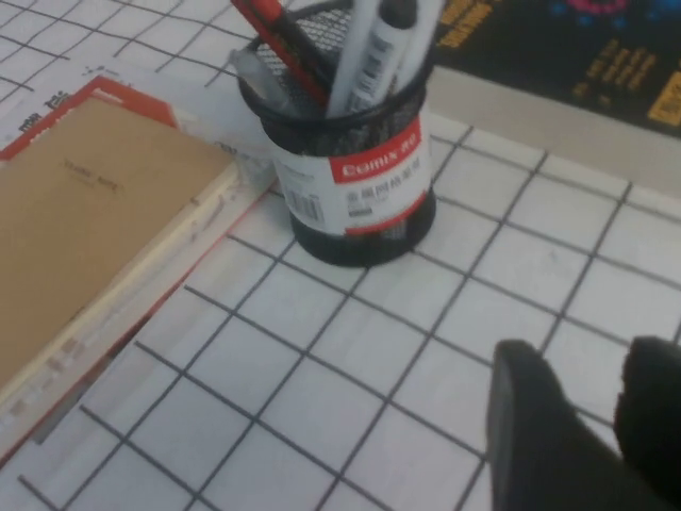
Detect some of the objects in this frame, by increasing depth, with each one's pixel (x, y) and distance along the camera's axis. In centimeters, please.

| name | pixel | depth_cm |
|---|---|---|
| white marker | [391, 35] | 25.4 |
| white marker | [352, 72] | 27.2 |
| white marker | [412, 68] | 27.4 |
| white marker | [250, 67] | 28.9 |
| black mesh pen holder | [380, 153] | 29.4 |
| red pen | [313, 69] | 30.7 |
| black printed box | [620, 60] | 35.7 |
| brown notebook | [92, 193] | 37.7 |

